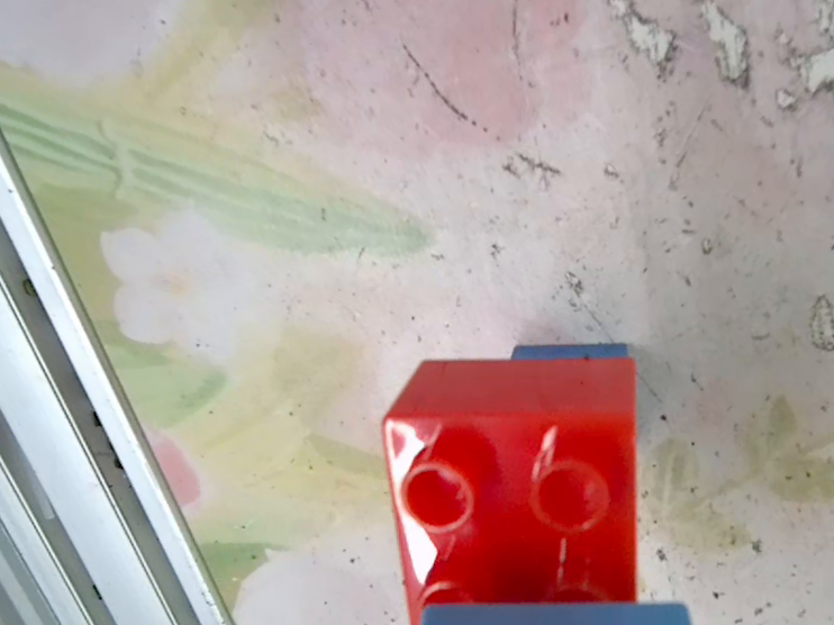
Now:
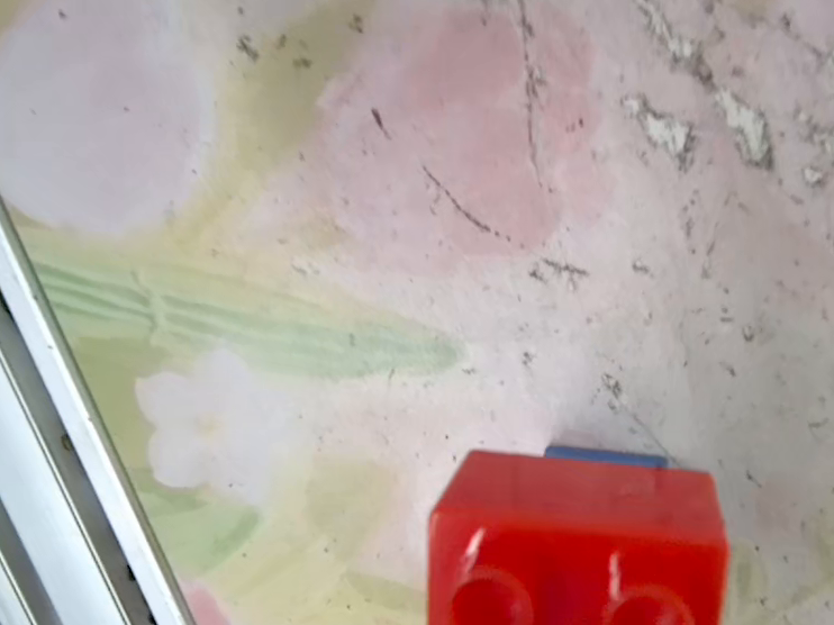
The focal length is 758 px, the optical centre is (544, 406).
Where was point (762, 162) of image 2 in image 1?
[739, 80]
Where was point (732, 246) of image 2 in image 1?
[701, 161]
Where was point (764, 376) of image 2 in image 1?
[717, 288]
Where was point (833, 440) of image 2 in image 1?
[772, 353]
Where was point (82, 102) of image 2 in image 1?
out of view
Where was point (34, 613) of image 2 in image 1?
[0, 450]
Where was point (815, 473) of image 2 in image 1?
[753, 381]
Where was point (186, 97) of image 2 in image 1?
out of view
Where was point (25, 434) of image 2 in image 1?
out of view
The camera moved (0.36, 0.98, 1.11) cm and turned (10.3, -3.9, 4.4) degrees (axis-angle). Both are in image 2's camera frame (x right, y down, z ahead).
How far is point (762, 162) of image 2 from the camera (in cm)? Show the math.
Match in image 1: (739, 80)
Lens distortion: small, but non-square pixels can throw off triangulation
Depth by eye ~ 17.8 cm
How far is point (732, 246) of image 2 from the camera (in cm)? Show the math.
Match in image 1: (701, 161)
Lens distortion: small, but non-square pixels can throw off triangulation
Depth by eye ~ 18.3 cm
